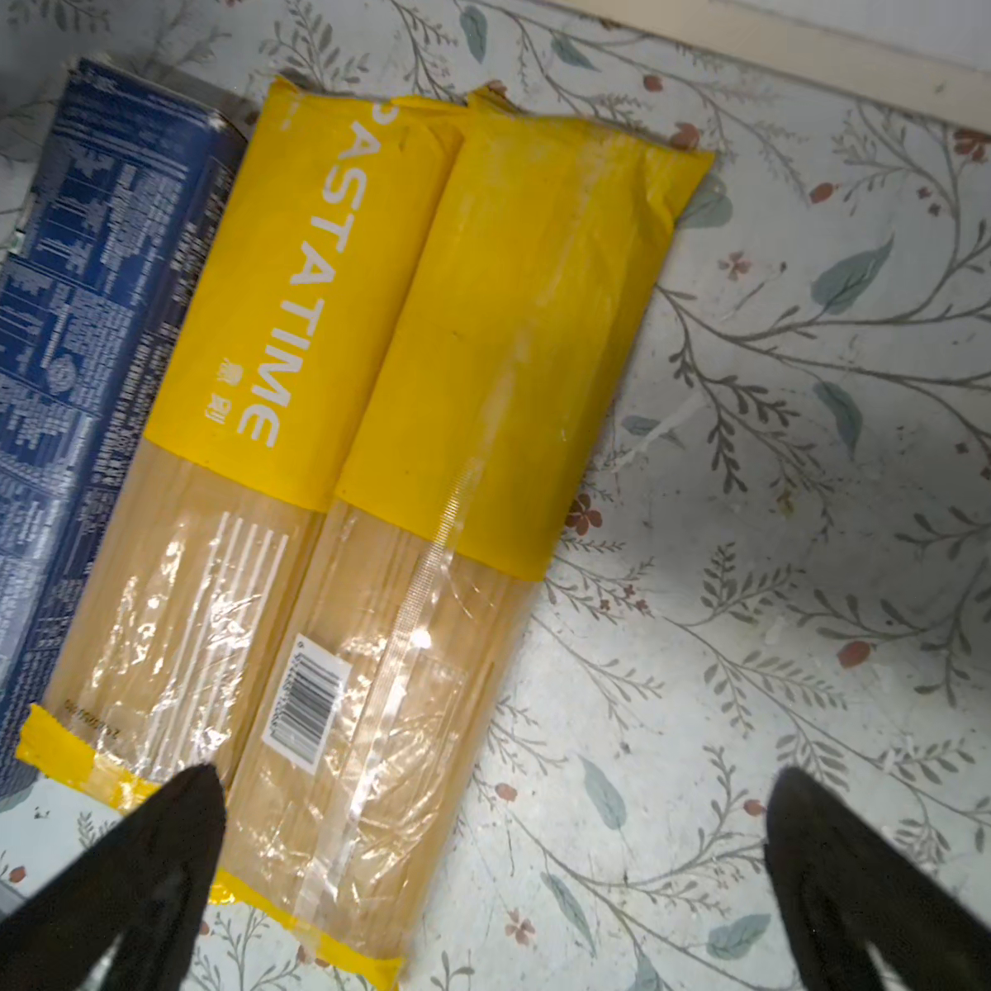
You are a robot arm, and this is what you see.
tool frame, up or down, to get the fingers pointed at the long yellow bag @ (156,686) In the tool frame, the vertical direction toward the long yellow bag @ (156,686) is down.
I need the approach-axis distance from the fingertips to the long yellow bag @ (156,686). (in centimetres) It's 8.8 centimetres.
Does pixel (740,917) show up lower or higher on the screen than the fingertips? Pixel (740,917) is lower in the picture.
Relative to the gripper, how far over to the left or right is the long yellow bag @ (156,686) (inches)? Something like 5.0 inches left.
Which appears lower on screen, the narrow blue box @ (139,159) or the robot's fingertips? The robot's fingertips are lower in the photo.
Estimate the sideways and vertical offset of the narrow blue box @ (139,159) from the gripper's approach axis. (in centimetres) Move the gripper 13.5 centimetres left and 9.7 centimetres up.
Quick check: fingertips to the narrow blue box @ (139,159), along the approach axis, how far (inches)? About 6.7 inches along the axis.
